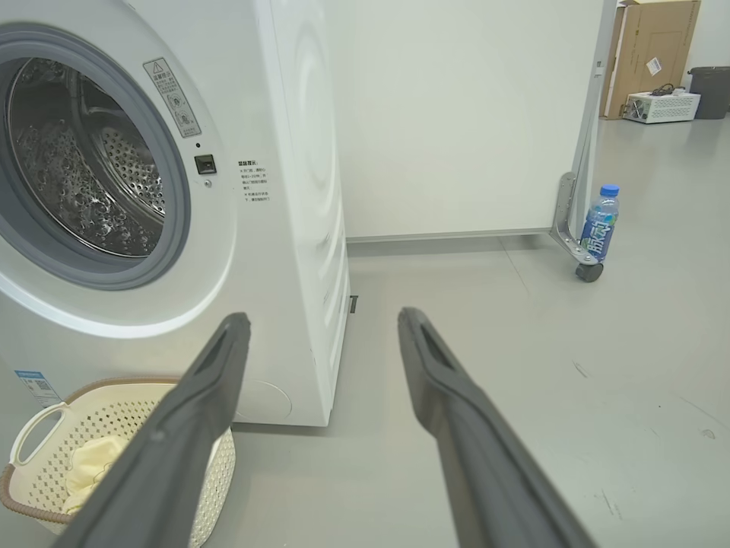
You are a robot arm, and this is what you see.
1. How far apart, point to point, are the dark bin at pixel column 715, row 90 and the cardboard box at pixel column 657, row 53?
39.3 cm.
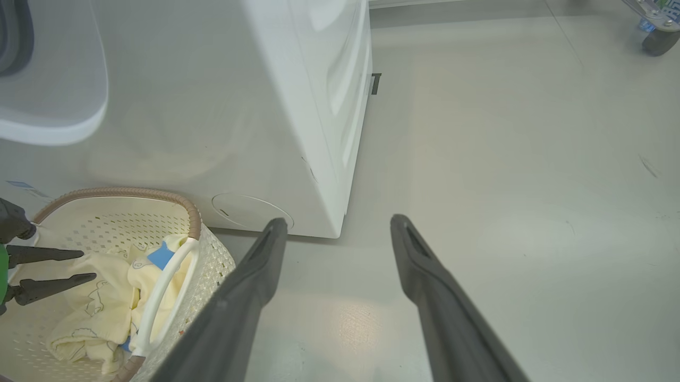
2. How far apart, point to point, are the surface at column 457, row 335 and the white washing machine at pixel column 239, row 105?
17.7 cm.
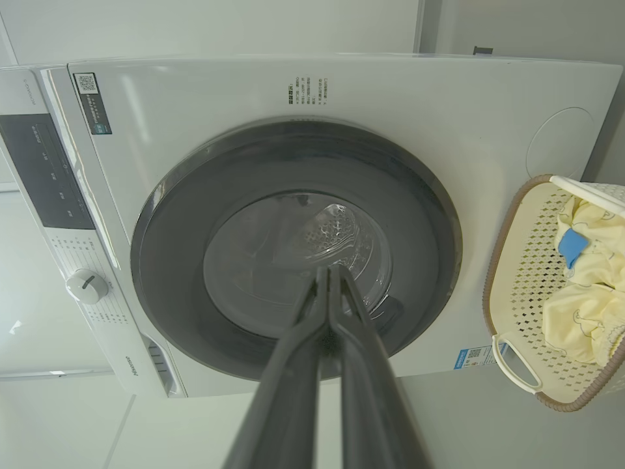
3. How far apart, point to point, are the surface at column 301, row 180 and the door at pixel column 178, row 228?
16.9 cm.
